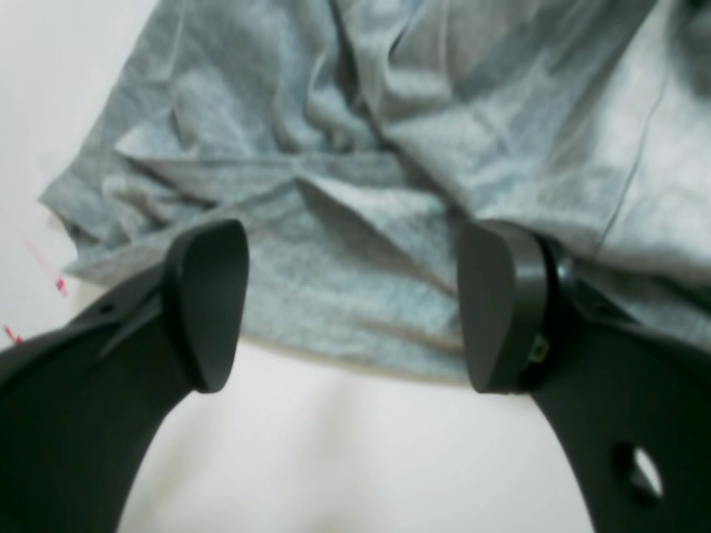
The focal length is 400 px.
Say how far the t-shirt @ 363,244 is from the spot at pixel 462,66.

The distance is about 9.6 cm.

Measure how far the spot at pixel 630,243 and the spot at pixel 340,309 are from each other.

Estimated: 14.0 cm.

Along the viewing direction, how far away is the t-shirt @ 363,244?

I'd estimate 21.5 cm.

